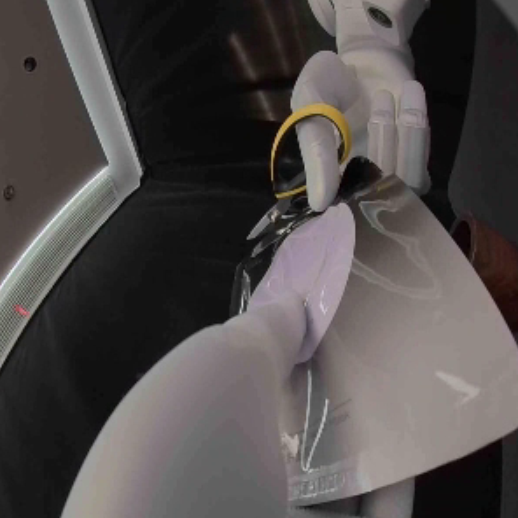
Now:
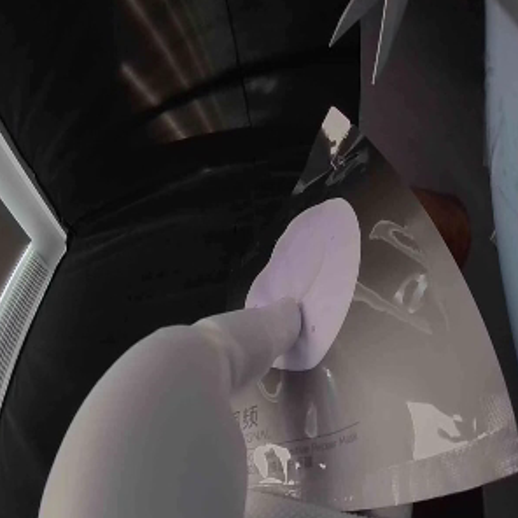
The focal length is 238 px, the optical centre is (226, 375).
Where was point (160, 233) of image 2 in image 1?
[233, 202]
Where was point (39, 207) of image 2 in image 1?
[123, 136]
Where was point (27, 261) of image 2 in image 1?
[99, 181]
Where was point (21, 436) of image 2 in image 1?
[53, 338]
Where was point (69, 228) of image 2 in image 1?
[146, 166]
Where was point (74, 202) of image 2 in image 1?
[157, 144]
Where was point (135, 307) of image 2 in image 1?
[193, 260]
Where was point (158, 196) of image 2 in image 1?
[239, 167]
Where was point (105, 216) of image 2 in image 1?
[184, 168]
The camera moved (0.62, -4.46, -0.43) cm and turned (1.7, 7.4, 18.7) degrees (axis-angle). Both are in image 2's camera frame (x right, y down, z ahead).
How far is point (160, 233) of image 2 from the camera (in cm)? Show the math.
In image 1: (233, 202)
Lens distortion: too large to triangulate
Depth ≈ 93.9 cm
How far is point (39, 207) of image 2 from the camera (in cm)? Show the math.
In image 1: (123, 136)
Lens distortion: too large to triangulate
Depth ≈ 84.1 cm
